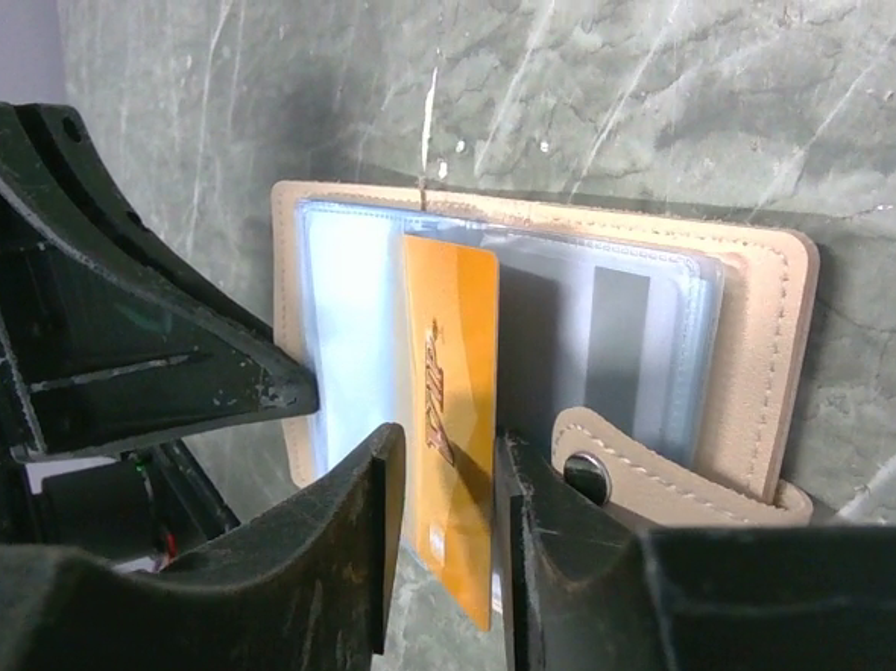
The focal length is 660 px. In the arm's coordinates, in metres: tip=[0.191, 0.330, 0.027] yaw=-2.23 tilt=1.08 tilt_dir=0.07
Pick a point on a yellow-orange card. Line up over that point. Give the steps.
Yellow-orange card: pixel (450, 349)
Spot straight below the gripper: (457, 442)
Gap right in the picture ≈ 0.000 m
Gap up in the picture ≈ 0.021 m
Picture right, in the arm's axes = (cos(yaw), sin(yaw)) = (cos(-2.23), sin(-2.23)) = (-0.612, -0.790)
Picture up, in the arm's axes = (-sin(yaw), cos(yaw)) = (0.790, -0.612)
Move = gap right × picture right + gap up × picture up = 0.000 × (-0.612, -0.790) + 0.021 × (0.790, -0.612) = (0.017, -0.013) m
Goal = tip + move = (0.191, 0.330) + (0.017, -0.013) = (0.208, 0.317) m
Length of the move = √(0.017² + (-0.013)²) = 0.021 m
Already lined up (within 0.02 m)? 0.021 ≥ 0.02, so no
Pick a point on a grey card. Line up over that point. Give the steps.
Grey card: pixel (617, 342)
Spot straight below the gripper: (457, 442)
Gap right in the picture ≈ 0.038 m
Gap up in the picture ≈ 0.026 m
Picture right, in the arm's axes = (cos(yaw), sin(yaw)) = (cos(-2.23), sin(-2.23)) = (-0.612, -0.790)
Picture up, in the arm's axes = (-sin(yaw), cos(yaw)) = (0.790, -0.612)
Move = gap right × picture right + gap up × picture up = 0.038 × (-0.612, -0.790) + 0.026 × (0.790, -0.612) = (-0.003, -0.046) m
Goal = tip + move = (0.191, 0.330) + (-0.003, -0.046) = (0.188, 0.284) m
Length of the move = √((-0.003)² + (-0.046)²) = 0.046 m
Already lined up (within 0.02 m)? 0.046 ≥ 0.02, so no
